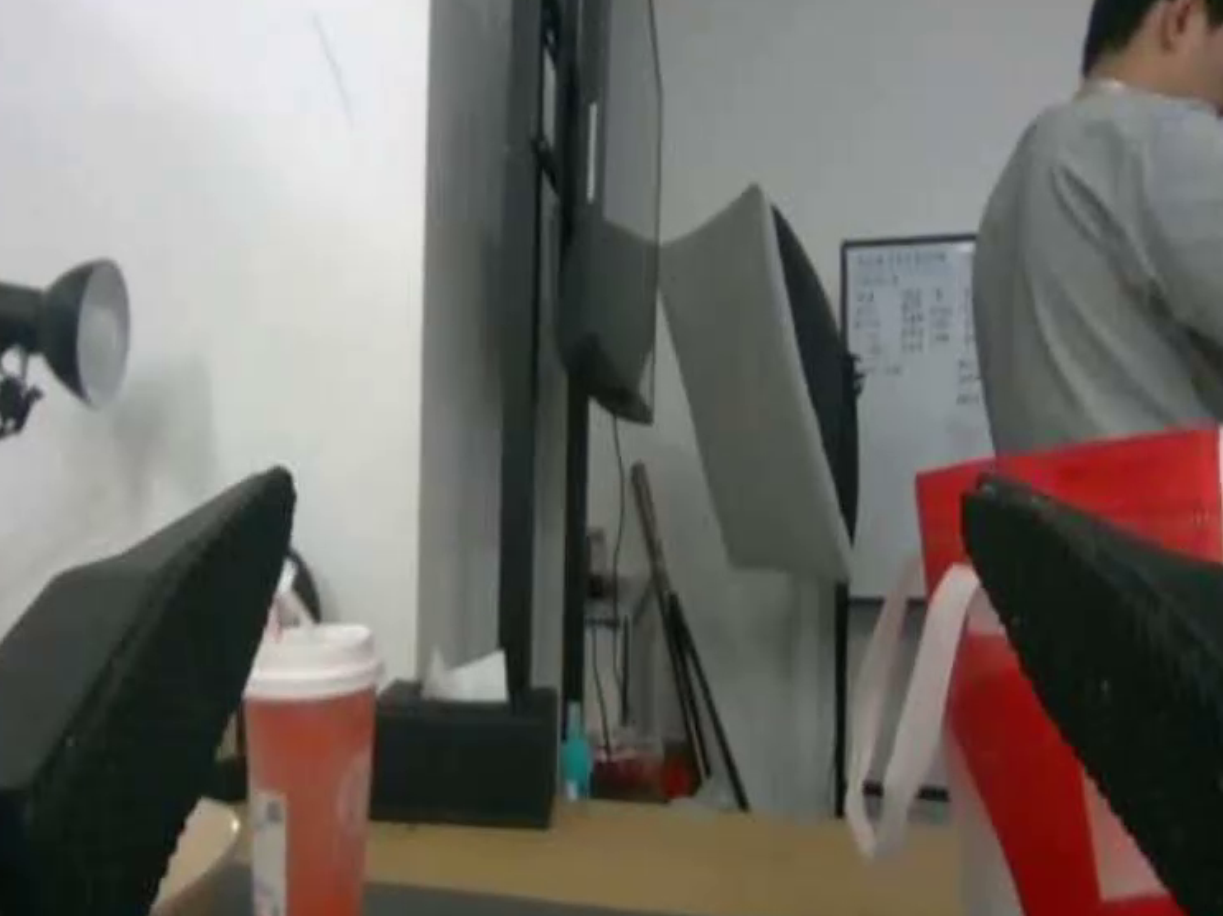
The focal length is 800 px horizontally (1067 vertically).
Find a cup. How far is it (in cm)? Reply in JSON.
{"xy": [312, 682], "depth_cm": 45.3}
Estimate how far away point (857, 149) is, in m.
2.90
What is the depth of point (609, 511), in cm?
301.7
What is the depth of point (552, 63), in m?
1.13
